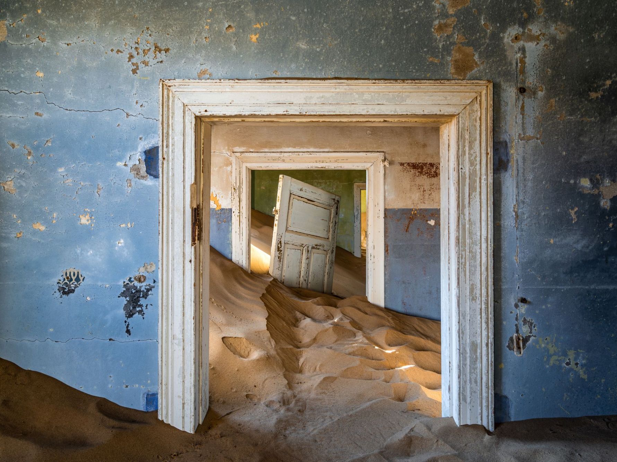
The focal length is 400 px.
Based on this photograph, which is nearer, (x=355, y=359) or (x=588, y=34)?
(x=588, y=34)

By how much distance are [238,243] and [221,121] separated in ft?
8.62

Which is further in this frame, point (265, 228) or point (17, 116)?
point (265, 228)

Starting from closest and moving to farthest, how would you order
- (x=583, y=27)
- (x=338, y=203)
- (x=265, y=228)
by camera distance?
(x=583, y=27)
(x=338, y=203)
(x=265, y=228)

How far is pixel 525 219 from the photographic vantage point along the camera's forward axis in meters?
1.88

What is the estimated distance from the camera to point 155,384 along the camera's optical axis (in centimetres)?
195

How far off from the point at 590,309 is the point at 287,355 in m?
2.01

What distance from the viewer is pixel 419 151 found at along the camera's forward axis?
4280 millimetres

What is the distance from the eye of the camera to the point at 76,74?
74.1 inches

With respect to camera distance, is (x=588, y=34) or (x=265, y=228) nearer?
(x=588, y=34)

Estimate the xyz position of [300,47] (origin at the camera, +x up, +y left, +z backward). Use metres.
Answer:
(0.84, 0.04, -1.85)

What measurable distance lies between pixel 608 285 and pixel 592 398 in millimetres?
551

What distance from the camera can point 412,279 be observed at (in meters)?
4.27

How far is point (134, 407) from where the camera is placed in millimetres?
1952

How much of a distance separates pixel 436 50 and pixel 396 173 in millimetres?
2474

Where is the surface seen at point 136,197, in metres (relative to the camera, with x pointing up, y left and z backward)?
(0.16, 0.80, -1.91)

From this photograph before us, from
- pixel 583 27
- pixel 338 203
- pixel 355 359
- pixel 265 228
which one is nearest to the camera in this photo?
pixel 583 27

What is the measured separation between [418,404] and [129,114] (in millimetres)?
2195

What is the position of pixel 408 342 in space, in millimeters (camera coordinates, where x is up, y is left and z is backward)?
(-967, -863, -3473)

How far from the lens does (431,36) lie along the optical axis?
1.84 metres

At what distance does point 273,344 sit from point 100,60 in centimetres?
217

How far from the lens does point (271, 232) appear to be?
26.1ft

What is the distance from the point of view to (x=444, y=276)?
200 centimetres
